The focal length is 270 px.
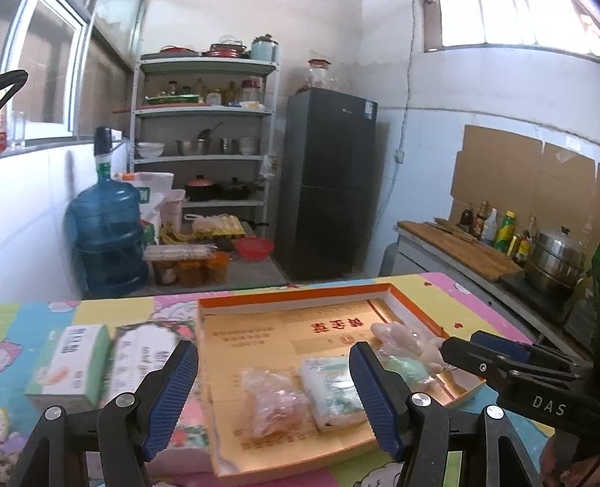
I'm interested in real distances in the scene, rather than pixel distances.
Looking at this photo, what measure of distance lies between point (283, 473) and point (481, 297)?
0.98 metres

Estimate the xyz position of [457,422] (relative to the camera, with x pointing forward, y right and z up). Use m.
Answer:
(0.064, 0.055, -0.056)

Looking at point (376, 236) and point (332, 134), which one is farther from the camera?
point (376, 236)

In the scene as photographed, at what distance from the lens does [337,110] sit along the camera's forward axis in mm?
1761

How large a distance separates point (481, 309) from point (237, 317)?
0.46 metres

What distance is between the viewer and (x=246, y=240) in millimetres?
1308

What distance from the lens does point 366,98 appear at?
223.0 centimetres

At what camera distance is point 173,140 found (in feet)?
5.97

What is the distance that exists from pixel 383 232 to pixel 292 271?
0.83m

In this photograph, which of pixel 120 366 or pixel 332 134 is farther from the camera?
pixel 332 134

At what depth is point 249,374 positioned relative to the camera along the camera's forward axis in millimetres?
217

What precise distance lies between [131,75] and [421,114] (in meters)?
2.23

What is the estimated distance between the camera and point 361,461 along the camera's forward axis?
0.17 meters

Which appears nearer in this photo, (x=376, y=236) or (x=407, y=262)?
(x=407, y=262)

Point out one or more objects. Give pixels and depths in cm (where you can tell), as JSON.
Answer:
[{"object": "pale plush toy", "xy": [402, 337], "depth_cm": 28.0}, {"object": "wrapped tissue pack", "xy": [331, 391], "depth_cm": 21.5}, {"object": "floral tissue pack", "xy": [141, 361], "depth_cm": 17.7}, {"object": "blue water jug", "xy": [108, 234]}, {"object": "shallow orange-rimmed tray", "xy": [294, 294], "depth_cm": 37.0}, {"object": "dark fridge", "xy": [329, 181], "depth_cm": 197.3}]

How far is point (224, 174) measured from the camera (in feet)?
7.00

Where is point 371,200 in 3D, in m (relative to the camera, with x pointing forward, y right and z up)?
(2.318, 0.626, 0.387)

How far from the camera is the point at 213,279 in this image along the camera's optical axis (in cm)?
97.4
